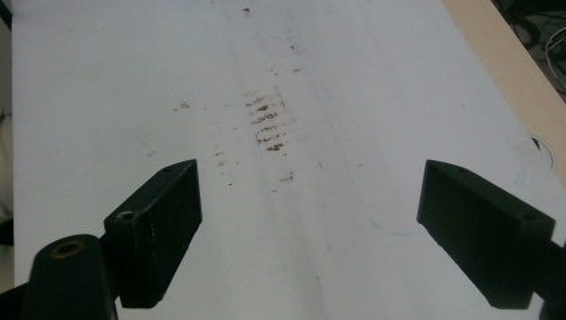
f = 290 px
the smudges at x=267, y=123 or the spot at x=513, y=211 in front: The spot at x=513, y=211
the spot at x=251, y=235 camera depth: 25.7 centimeters
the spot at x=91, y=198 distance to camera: 26.1 centimeters
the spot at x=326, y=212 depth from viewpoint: 26.8 centimeters
